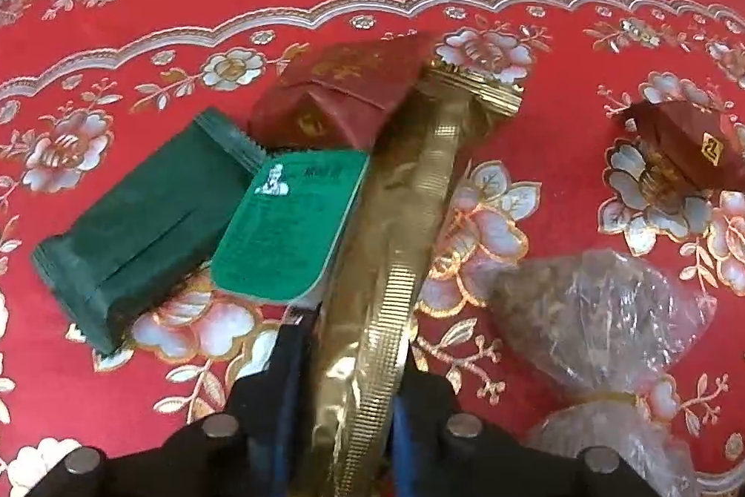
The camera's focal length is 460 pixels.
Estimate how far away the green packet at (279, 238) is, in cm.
14.0
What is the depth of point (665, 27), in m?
0.22
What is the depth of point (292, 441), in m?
0.08
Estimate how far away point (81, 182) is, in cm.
17.0
